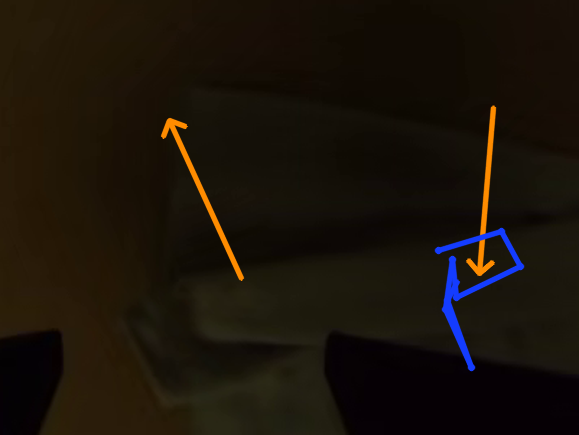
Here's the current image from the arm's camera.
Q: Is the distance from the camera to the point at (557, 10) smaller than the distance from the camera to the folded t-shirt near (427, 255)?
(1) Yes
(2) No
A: (2)
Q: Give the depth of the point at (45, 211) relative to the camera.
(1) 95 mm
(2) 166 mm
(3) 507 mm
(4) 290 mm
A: (2)
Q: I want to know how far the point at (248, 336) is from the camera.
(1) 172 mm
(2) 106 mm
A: (1)
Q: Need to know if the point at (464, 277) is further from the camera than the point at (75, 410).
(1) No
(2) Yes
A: (2)
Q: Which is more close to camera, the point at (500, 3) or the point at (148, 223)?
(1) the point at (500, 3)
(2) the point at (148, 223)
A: (2)
